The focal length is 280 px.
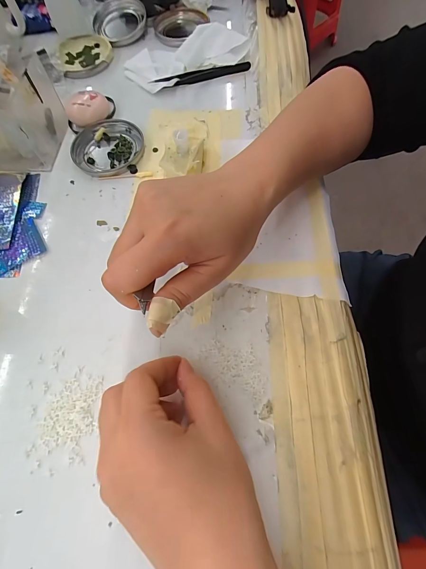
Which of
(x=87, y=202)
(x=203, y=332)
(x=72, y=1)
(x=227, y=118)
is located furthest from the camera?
(x=72, y=1)

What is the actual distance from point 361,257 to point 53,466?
47.6 cm

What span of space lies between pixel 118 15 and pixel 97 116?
23.1cm

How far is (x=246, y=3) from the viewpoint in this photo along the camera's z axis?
0.432 meters

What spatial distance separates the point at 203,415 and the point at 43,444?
129mm

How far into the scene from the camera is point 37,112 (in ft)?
0.968

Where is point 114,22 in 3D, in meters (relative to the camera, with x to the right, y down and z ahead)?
(-0.151, -0.402, 0.434)

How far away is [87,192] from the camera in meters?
0.299

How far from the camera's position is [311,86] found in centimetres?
27.3

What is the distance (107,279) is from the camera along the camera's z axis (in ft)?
0.522

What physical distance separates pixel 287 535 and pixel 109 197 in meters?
0.316

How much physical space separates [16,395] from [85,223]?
16.2 centimetres

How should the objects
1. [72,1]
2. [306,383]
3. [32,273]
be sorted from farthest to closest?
[72,1]
[32,273]
[306,383]

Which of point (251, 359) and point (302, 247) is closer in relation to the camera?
point (251, 359)

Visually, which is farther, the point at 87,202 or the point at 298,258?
the point at 87,202

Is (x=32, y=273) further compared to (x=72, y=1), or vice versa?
(x=72, y=1)

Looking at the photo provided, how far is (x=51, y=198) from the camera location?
29.8 cm

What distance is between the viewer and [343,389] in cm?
20.7

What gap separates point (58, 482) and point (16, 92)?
0.332 m

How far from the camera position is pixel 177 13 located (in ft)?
1.375

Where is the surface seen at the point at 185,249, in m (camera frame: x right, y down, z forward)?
(-0.015, -0.020, 0.160)

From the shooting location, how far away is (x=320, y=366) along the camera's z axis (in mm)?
212

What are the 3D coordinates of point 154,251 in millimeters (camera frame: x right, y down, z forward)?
(-32, -18, 154)
